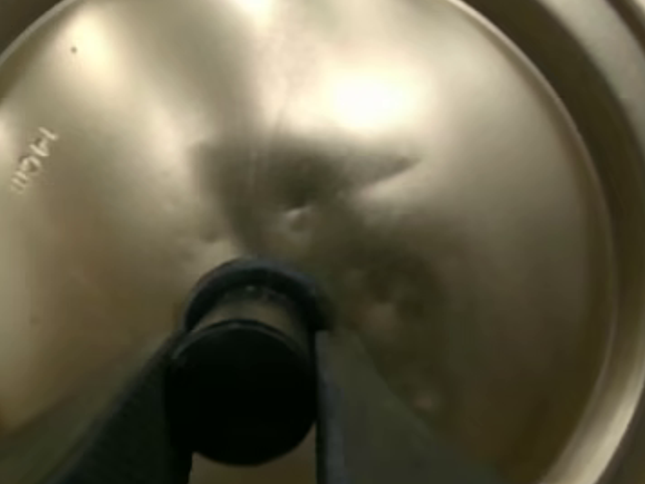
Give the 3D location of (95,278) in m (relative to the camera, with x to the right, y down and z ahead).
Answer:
(-0.049, 0.008, 0.152)

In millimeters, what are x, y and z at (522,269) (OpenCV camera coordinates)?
(43, 6, 151)

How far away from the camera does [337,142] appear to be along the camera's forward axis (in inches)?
5.73

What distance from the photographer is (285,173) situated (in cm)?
14.7

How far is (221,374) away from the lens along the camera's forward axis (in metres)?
0.114

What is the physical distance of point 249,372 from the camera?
114mm

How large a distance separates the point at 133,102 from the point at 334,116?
0.042m

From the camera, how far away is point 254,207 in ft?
0.487

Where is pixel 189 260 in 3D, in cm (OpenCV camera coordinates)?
(-2.8, 0.4, 15.1)

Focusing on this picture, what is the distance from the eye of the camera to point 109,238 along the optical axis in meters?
0.151

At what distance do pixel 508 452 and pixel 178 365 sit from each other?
82 mm

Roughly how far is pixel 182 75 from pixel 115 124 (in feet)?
0.057

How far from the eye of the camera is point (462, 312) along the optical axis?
153mm

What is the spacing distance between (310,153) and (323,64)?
1.8 cm

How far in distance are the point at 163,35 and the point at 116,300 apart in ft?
0.187

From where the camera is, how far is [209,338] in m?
0.113

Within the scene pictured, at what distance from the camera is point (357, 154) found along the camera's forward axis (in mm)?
146
